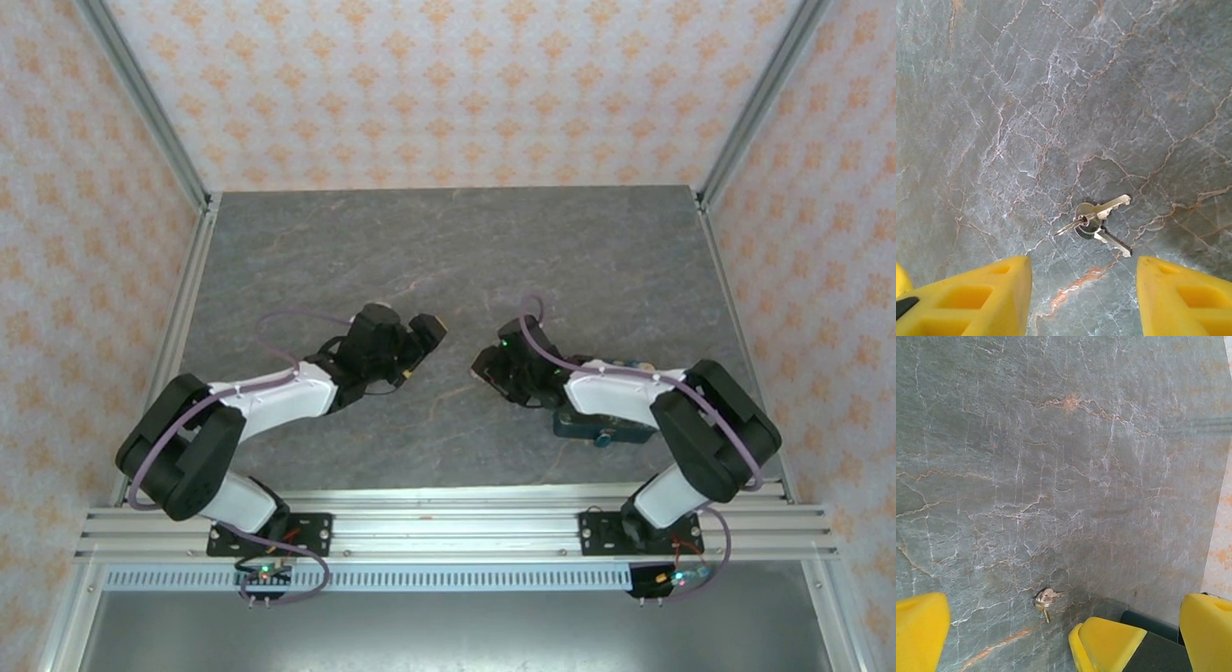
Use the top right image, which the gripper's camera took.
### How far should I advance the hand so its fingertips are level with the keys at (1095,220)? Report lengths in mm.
About 30 mm.

